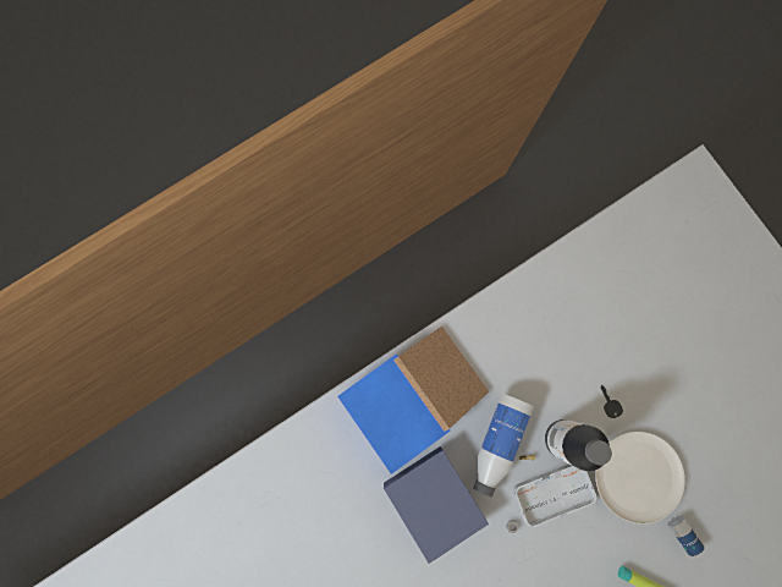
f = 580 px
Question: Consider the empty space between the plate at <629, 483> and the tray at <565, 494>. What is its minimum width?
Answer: ~0.6 centimeters

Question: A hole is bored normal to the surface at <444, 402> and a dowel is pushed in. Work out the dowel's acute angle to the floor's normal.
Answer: ~39 degrees

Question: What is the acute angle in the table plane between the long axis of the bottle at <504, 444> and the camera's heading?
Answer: ~21 degrees

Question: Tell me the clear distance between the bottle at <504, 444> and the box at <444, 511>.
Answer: ~0.8 centimeters

